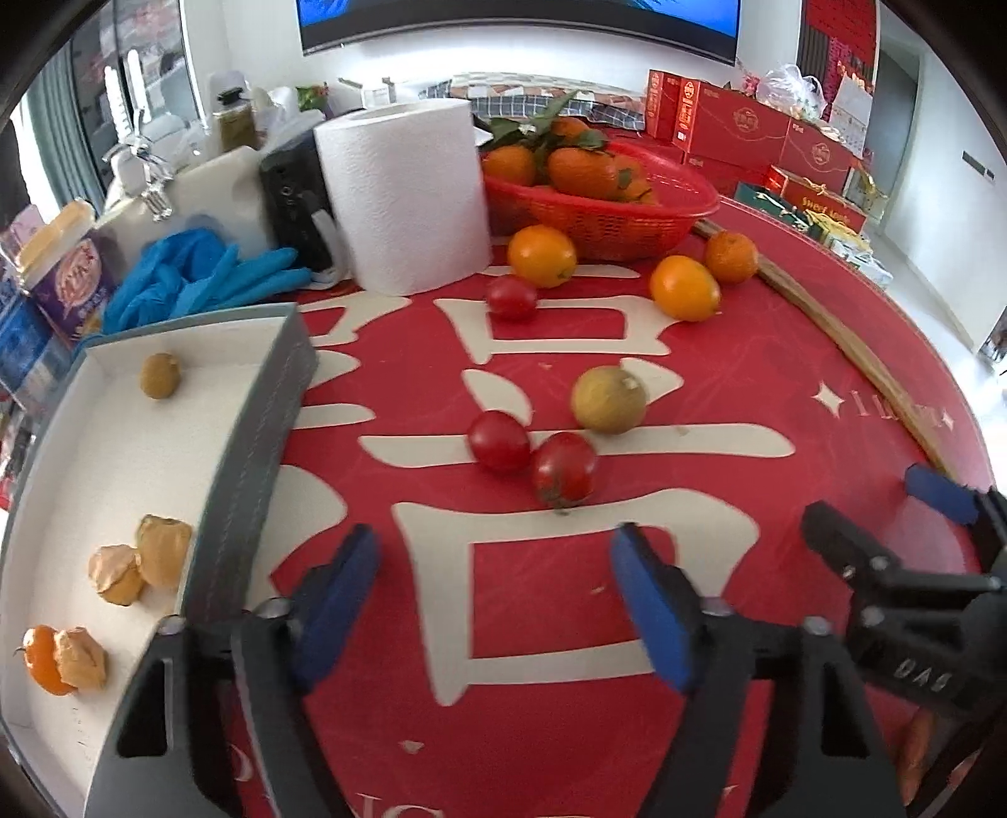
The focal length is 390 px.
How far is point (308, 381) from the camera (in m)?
0.162
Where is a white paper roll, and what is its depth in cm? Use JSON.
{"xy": [403, 180], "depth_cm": 14.6}
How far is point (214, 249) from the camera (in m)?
0.179
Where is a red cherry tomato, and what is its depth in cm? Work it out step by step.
Position in the image: (511, 299)
Endpoints: (485, 297), (537, 297)
Span in pixels = 537 - 485 = 52 px
Real span ~ 2.4 cm
Distance = focal length * real span / span in pixels = 390 * 2.4 / 52 = 18.0 cm
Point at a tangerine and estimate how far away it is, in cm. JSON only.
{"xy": [683, 288], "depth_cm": 16.4}
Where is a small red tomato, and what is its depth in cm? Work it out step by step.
Position in the image: (498, 438)
Endpoints: (485, 467), (515, 419)
Span in pixels = sqrt((515 - 485)**2 + (467 - 419)**2) = 57 px
Real span ~ 1.9 cm
Distance = focal length * real span / span in pixels = 390 * 1.9 / 57 = 13.0 cm
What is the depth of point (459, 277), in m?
0.202
